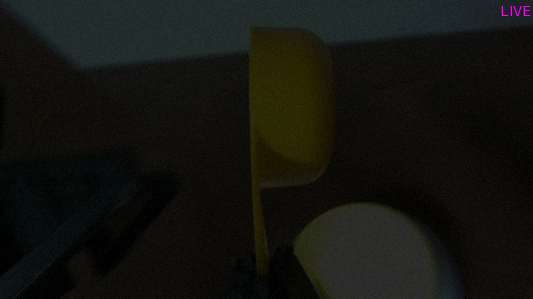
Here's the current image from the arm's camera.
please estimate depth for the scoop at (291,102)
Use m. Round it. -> 0.11
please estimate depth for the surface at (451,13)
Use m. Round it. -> 0.46
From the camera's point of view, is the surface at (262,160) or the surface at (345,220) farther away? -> surface at (345,220)
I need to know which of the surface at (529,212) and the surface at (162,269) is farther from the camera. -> surface at (162,269)
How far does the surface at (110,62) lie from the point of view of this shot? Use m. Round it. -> 0.83
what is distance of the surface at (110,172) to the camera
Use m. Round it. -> 0.14
